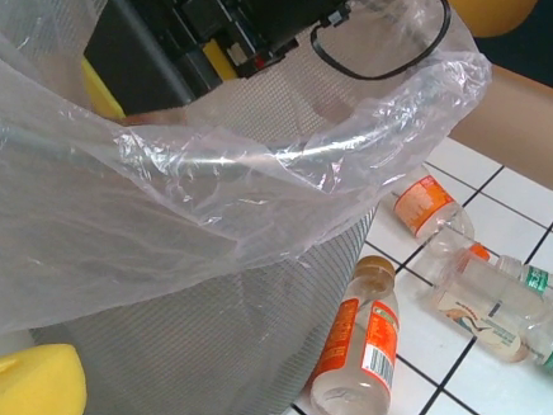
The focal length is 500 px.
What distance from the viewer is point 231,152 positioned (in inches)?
6.54

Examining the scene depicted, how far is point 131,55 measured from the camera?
0.24 meters

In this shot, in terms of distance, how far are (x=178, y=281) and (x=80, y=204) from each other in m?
0.05

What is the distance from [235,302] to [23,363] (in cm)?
15.7

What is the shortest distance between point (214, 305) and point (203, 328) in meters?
0.02

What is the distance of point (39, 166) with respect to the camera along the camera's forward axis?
16.6cm

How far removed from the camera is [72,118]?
158mm

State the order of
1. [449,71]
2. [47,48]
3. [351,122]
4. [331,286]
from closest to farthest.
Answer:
[351,122]
[449,71]
[331,286]
[47,48]

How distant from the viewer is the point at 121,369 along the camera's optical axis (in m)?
0.28

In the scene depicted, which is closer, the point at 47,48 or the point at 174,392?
the point at 174,392

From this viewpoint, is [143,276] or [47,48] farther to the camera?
[47,48]

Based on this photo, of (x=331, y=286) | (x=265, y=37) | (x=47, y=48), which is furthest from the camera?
(x=47, y=48)

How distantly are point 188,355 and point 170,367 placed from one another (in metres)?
0.01

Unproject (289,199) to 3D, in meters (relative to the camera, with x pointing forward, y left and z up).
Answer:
(0.184, -0.005, 0.003)

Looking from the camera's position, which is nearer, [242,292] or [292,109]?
[242,292]

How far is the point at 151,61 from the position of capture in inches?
9.46

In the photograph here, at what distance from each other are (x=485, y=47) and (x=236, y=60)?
599 millimetres

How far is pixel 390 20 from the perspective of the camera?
0.30 m

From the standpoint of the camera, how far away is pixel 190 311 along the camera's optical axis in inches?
9.39

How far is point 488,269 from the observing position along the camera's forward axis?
18.34 inches

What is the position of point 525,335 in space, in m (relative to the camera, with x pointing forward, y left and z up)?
(0.433, -0.223, -0.115)

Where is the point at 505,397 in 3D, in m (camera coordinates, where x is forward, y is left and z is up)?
(0.420, -0.197, -0.164)

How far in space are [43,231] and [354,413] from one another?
0.28 metres
